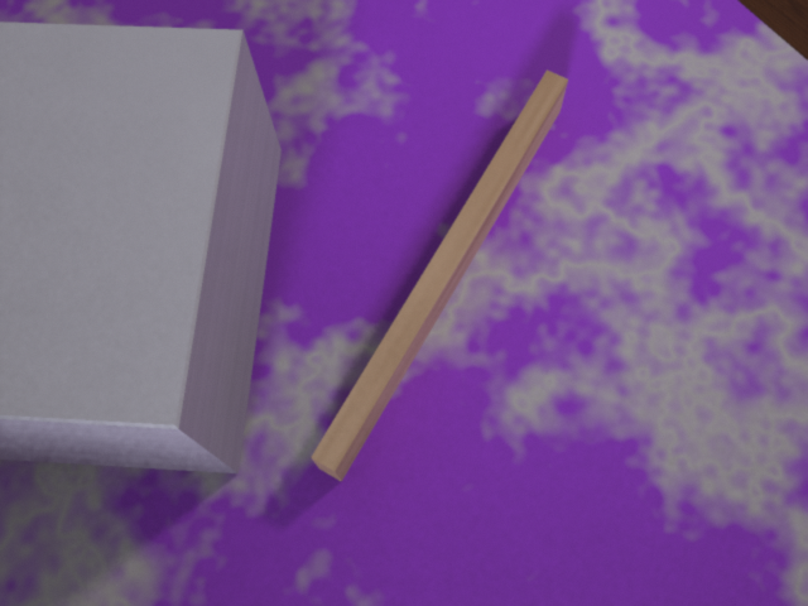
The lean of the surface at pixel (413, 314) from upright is 90°.
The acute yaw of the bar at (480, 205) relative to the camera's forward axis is 34°.
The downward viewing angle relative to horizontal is 69°.
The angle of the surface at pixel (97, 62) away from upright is 90°.
